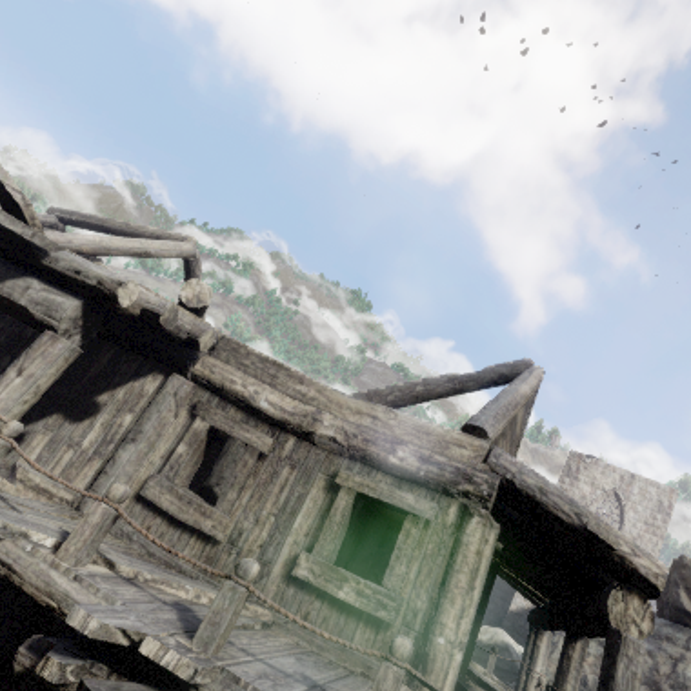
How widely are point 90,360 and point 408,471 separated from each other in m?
5.17

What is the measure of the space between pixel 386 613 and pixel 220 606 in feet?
7.89

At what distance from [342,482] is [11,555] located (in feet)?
11.5

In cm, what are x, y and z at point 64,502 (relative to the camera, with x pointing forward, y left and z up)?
(804, 364, -210)

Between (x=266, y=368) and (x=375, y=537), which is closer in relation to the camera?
(x=266, y=368)

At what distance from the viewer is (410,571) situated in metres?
6.79

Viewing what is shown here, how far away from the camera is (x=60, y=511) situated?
24.4 ft

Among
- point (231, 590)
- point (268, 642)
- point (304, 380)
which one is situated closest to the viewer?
point (231, 590)

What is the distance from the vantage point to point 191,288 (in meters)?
8.60

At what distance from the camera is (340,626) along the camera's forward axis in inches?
264

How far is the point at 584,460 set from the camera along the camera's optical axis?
103 ft

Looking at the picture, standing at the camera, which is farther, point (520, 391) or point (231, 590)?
point (520, 391)

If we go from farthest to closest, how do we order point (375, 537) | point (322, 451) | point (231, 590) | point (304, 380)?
point (375, 537) → point (304, 380) → point (322, 451) → point (231, 590)

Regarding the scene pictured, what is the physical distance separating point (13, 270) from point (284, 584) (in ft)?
16.0

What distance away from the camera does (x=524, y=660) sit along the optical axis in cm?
1545

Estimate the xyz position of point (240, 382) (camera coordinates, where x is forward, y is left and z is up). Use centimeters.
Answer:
(845, 144, -56)

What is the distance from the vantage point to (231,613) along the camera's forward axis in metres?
4.84

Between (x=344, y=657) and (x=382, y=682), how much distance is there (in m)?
2.22

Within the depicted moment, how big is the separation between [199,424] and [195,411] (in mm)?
212

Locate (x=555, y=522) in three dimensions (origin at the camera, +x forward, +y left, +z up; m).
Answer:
(6.77, -2.57, -2.17)

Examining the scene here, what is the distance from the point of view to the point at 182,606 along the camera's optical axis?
5.75 m

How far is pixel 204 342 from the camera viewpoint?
8.43m

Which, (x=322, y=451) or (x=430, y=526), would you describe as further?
(x=322, y=451)
